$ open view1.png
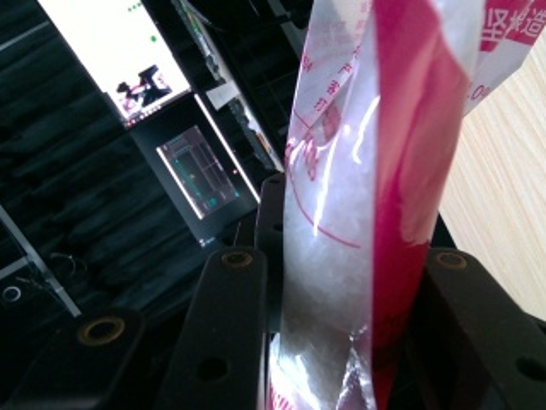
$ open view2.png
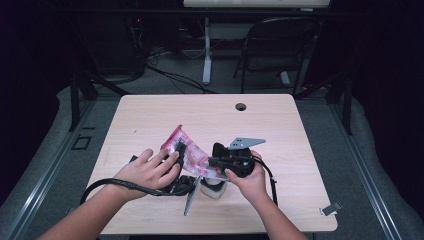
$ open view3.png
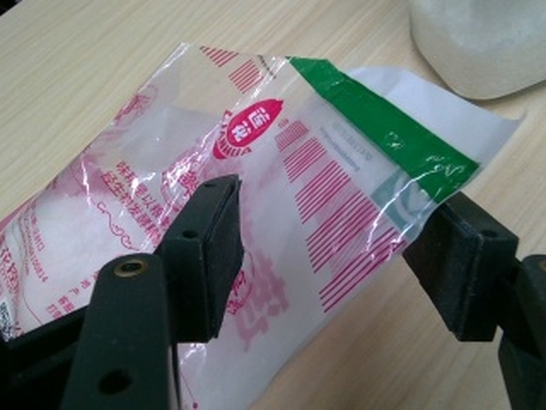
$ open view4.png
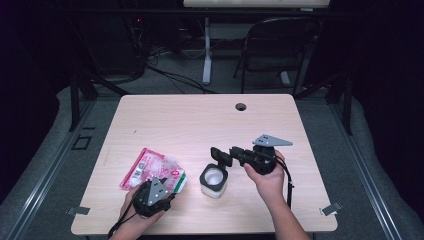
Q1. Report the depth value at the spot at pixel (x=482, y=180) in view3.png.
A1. 14.5 cm

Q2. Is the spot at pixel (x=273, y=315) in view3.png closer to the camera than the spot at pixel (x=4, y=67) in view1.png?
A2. Yes

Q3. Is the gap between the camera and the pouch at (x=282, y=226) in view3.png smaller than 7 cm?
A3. No

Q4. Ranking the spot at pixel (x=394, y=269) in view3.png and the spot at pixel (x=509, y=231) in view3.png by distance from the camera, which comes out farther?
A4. The spot at pixel (x=394, y=269) in view3.png

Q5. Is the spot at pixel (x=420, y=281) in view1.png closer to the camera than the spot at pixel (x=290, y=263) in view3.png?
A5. Yes

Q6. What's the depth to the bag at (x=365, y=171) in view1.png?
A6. 5.9 cm

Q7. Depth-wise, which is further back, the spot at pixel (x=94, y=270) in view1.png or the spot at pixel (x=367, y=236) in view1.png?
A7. The spot at pixel (x=94, y=270) in view1.png

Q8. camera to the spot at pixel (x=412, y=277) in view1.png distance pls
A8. 6.6 cm

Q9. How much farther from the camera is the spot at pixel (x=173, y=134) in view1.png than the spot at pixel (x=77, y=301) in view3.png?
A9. 223.4 cm

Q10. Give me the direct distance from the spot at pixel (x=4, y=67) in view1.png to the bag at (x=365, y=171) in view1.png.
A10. 374.4 cm

